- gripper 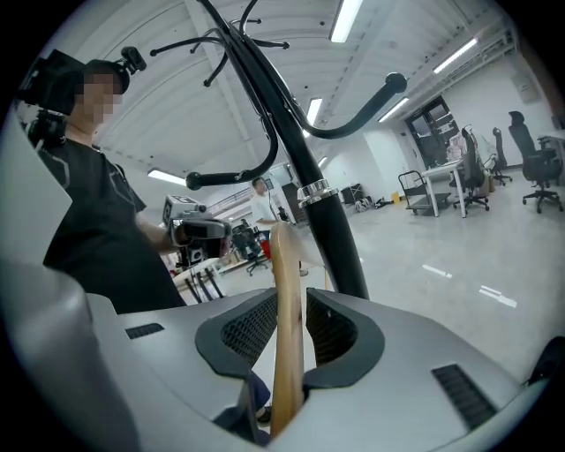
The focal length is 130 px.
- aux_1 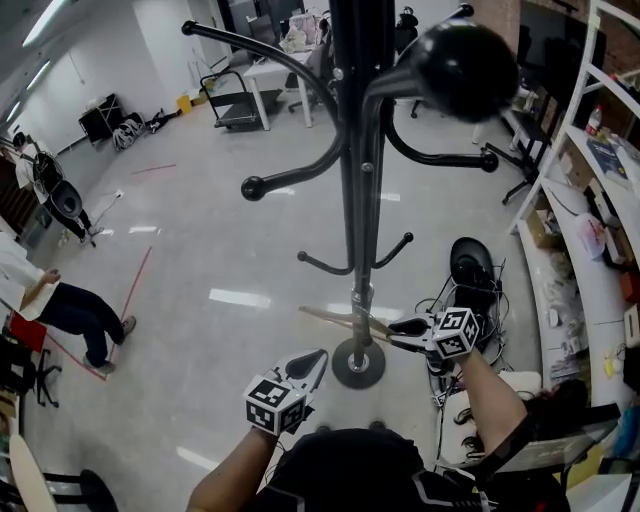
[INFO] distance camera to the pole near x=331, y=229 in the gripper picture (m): 0.16
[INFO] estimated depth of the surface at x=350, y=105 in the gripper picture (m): 2.27
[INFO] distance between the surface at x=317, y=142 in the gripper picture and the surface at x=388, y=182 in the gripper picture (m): 2.47
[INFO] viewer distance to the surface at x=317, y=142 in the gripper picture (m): 3.75
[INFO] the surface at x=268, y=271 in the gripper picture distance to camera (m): 2.64
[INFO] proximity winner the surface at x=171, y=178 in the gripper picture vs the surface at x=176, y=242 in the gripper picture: surface at x=176, y=242 in the gripper picture
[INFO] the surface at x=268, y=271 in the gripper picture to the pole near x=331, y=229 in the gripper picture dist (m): 2.70
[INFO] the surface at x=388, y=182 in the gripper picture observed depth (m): 3.24
